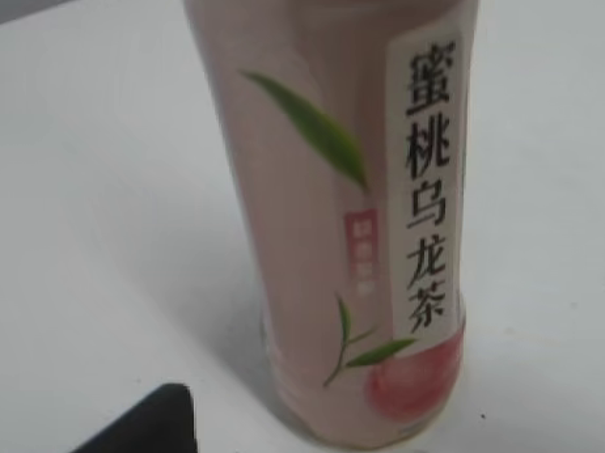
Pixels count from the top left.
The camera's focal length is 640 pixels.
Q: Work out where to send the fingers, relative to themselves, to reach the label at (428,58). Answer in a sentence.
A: The end effector reaches the label at (428,58) with its fingertips after moving 0.004 m right, 0.064 m up and 0.024 m forward.
